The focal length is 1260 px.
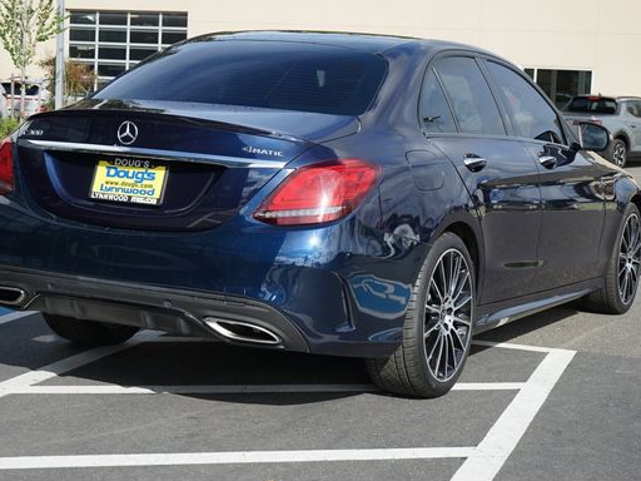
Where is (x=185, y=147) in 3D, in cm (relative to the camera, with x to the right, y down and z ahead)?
(-53, -37, 498)

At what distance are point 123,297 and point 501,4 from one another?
29937 mm

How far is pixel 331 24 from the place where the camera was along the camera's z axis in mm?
34277

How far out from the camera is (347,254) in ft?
16.2

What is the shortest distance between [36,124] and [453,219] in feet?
6.11

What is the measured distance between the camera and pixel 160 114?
5.11 m

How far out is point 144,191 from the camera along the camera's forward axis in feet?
16.5

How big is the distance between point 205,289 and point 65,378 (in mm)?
1232

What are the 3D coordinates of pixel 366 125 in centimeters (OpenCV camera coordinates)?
(19, -48, 528)

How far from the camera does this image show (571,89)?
33.6 metres

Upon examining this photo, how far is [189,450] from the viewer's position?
468 centimetres

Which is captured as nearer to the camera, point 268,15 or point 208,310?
point 208,310

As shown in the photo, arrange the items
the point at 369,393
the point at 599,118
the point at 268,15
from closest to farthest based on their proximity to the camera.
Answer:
the point at 369,393, the point at 599,118, the point at 268,15

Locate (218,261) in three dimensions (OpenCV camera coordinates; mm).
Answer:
(-394, 80, 4868)

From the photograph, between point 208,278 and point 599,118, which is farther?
point 599,118

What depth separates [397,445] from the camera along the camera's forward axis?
4876 mm

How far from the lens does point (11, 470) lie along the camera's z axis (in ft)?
14.2

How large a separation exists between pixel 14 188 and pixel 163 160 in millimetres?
774

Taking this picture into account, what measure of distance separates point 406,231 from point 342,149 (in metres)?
0.46

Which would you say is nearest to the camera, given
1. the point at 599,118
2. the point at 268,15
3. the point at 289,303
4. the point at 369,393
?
the point at 289,303

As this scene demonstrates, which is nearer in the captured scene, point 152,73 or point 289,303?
point 289,303

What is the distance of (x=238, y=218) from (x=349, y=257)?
462 millimetres

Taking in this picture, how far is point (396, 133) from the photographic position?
5.40m
